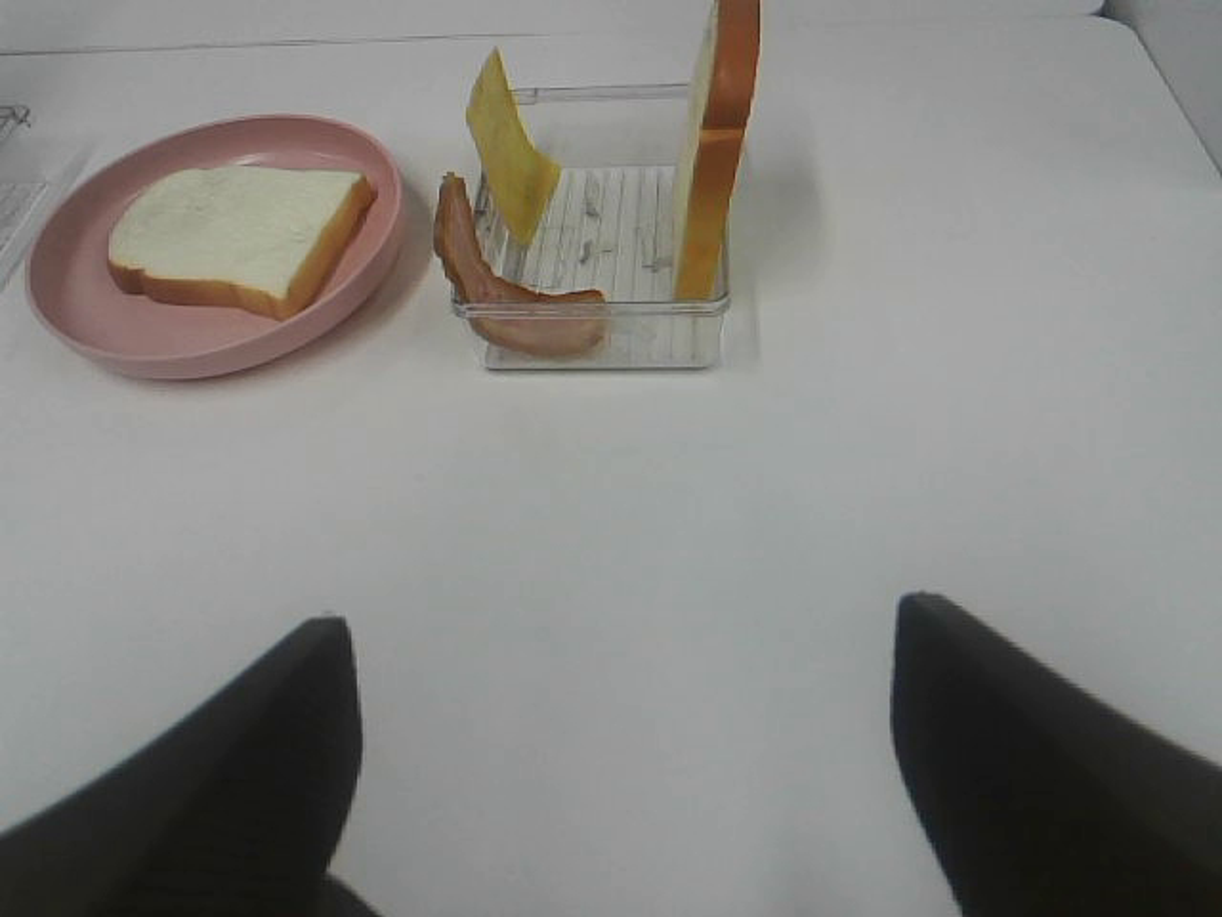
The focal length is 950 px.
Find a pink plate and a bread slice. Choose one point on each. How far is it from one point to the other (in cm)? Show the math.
Pink plate: pixel (138, 335), depth ≈ 50.3 cm
Bread slice: pixel (249, 237), depth ≈ 51.4 cm
Gap across the image ≈ 7.5 cm
Depth gap = 51.4 - 50.3 = 1.1 cm
Straight-line distance = √(gap across the image² + depth gap²) = √(7.5² + 1.1²) = 7.6 cm
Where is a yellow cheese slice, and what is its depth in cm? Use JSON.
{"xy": [524, 176], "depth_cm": 54.4}
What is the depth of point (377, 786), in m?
0.351
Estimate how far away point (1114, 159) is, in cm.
55.9
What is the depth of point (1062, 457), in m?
0.426
